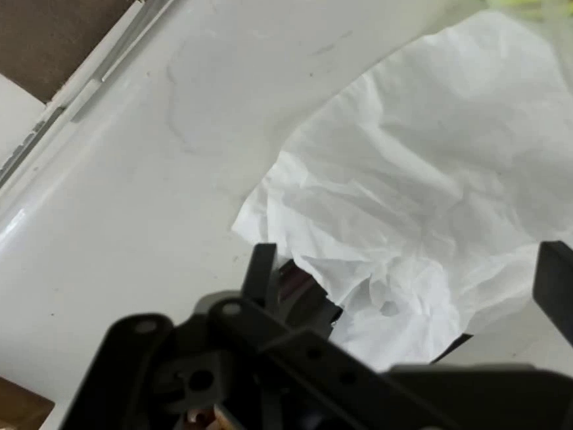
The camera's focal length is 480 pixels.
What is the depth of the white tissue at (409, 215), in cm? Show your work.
True span ~ 13.7 cm
Edges: (326, 290), (563, 79)
Span in the image = sqrt((563 - 326)**2 + (290 - 79)**2) = 317 px
Distance from the camera = focal length * true span / span in the image = 480 * 13.7 / 317 = 20.7 cm
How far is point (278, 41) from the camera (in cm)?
18.0
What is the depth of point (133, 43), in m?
0.177
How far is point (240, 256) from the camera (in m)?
0.226
